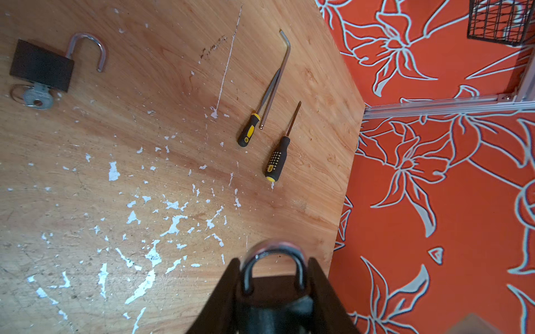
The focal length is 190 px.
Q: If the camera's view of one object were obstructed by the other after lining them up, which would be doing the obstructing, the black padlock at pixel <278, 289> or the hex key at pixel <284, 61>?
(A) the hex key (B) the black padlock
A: B
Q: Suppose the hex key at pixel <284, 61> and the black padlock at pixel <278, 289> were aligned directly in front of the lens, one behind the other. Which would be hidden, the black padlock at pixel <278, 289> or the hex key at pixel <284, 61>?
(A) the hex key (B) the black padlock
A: A
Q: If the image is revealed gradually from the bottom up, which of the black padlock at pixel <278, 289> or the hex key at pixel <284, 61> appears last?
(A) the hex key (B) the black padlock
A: A
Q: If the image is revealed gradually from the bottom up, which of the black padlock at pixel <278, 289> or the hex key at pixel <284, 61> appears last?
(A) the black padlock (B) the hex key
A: B
